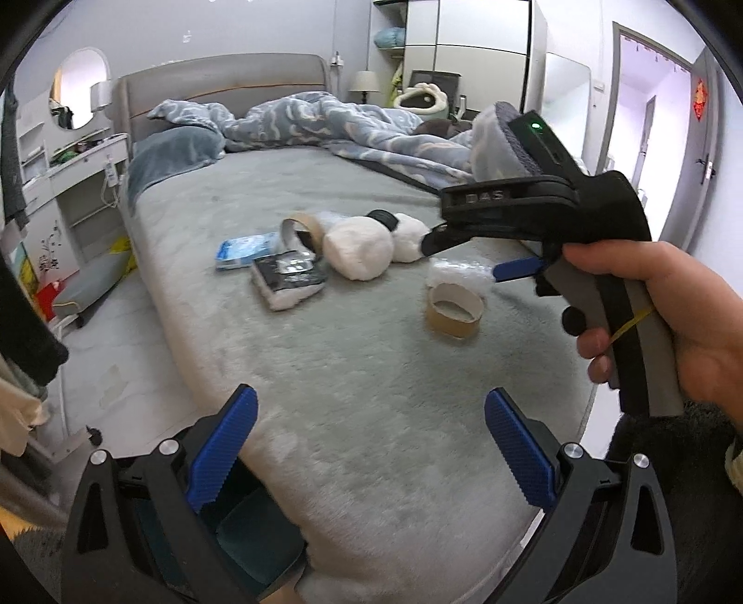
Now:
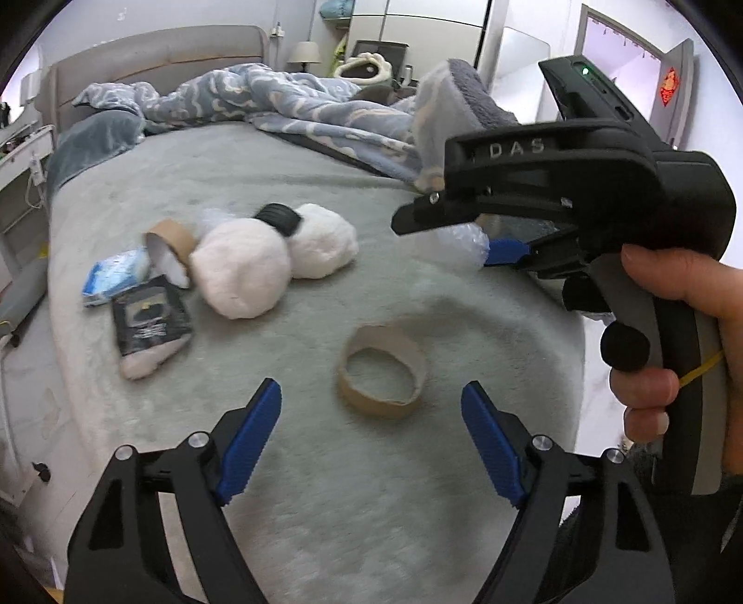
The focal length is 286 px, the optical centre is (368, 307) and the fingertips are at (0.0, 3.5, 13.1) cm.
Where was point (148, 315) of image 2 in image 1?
[295, 268]
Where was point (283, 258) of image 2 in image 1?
[390, 243]
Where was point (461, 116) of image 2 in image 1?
[504, 152]
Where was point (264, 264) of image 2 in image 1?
[380, 243]
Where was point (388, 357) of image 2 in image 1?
[456, 305]
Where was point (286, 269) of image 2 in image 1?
[391, 250]
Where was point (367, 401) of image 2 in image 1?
[445, 322]
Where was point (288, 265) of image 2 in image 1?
[392, 248]
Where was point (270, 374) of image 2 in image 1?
[381, 310]
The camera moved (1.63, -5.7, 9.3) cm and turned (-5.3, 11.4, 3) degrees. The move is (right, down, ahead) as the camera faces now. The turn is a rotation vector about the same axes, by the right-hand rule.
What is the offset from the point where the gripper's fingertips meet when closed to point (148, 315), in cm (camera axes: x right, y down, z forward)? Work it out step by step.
In image 1: (295, 268)
Lens distortion: too large to triangulate
Depth by eye ≈ 13.1 cm
Right of the camera ≈ -12.9 cm
Down from the camera ≈ 0.4 cm
From the fingertips = (right, down, depth) - fingertips = (-12.9, 0.4, 13.1) - (0.0, 3.5, 13.1) = (-12.9, -3.1, 0.0) cm
Would the fingertips close on that exact spot? no
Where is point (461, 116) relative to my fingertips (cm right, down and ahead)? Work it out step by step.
In image 1: (504, 152)
Lens distortion: too large to triangulate
Depth by eye ≈ 21.9 cm
Right of the camera ≈ 8.9 cm
Down from the camera ≈ -18.3 cm
From the fingertips = (right, down, depth) - fingertips = (8.9, -18.3, 21.9) - (0.0, 3.5, 13.1) = (8.9, -21.8, 8.8) cm
Would the fingertips close on that exact spot? no
